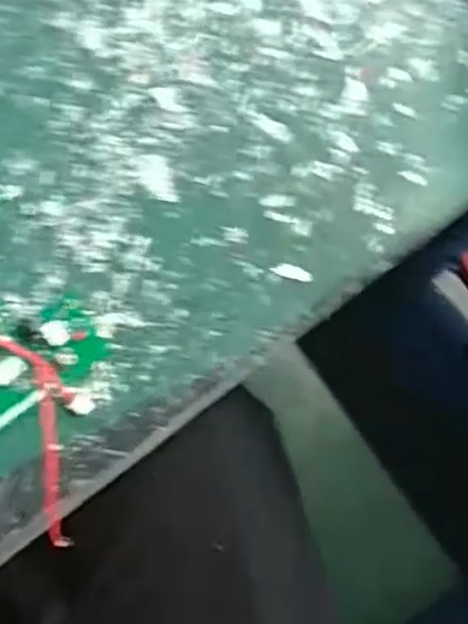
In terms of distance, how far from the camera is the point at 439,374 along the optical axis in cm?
114.0

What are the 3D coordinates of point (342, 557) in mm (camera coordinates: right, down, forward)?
(145, 328, 1025)

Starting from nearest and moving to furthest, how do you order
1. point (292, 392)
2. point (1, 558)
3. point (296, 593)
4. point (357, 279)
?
point (1, 558), point (357, 279), point (296, 593), point (292, 392)

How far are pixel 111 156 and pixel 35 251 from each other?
5.8cm

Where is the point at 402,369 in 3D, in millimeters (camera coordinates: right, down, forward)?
(268, 89, 1188)

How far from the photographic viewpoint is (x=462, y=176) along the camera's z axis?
0.38m

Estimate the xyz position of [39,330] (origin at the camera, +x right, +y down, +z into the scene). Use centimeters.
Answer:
(-8.8, 0.8, 32.5)

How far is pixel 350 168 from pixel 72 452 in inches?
7.61

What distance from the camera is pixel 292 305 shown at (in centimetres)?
35.9

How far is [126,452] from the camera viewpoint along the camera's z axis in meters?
0.34

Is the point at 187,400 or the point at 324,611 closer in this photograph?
the point at 187,400

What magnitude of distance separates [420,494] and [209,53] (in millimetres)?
986

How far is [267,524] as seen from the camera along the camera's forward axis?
0.53 meters

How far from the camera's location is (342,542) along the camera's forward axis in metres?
1.03

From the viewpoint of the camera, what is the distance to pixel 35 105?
33.7 cm

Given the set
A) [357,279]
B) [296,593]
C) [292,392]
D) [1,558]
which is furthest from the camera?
[292,392]

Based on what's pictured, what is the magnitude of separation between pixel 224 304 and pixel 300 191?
0.223 feet

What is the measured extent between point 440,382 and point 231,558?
71.7cm

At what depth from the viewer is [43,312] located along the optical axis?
332 millimetres

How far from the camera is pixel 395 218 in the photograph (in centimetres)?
36.7

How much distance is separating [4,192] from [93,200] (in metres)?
0.04

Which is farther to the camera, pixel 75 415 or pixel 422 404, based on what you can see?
pixel 422 404
